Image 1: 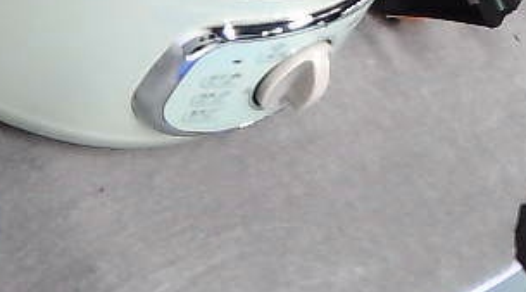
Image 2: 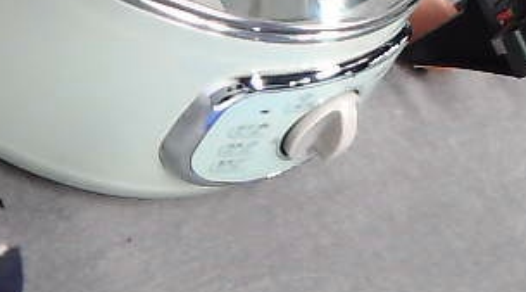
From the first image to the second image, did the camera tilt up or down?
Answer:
up
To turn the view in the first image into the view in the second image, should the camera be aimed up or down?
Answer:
up
